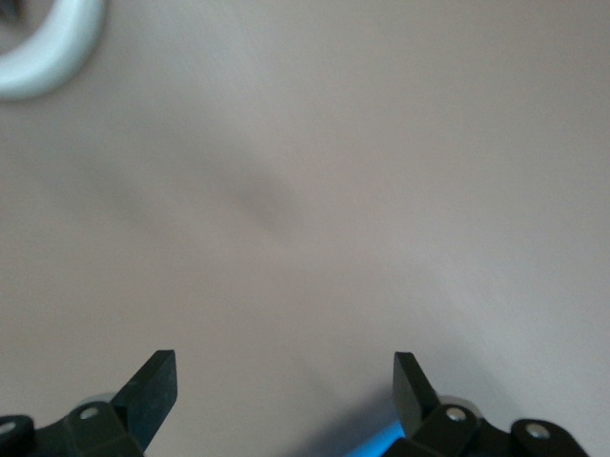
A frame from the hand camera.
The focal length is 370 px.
the white curved bracket along-axis distance ahead of gripper	98 millimeters
lateral move to align with the white curved bracket	176 millimeters left
tool-frame up/down offset to the white curved bracket	165 millimeters up
